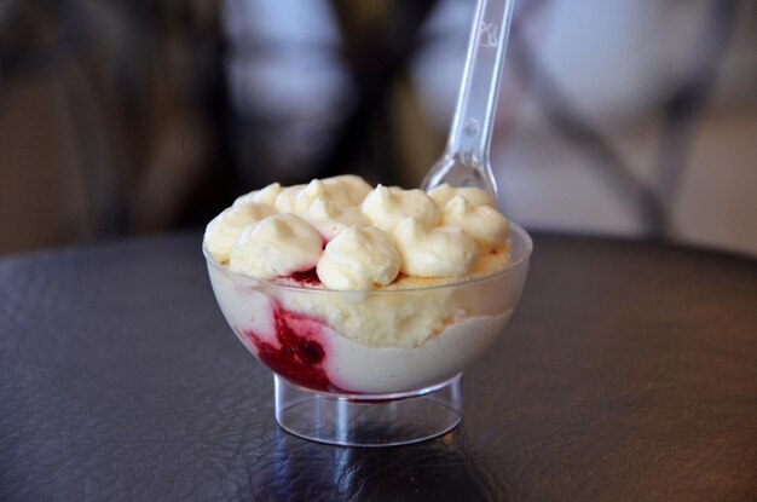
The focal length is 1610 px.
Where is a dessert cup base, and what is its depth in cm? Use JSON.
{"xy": [368, 414], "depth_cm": 39.7}
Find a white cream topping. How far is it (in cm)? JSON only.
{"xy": [359, 208], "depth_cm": 39.7}
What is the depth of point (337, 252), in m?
0.368
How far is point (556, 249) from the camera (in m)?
0.540
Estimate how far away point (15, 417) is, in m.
0.402
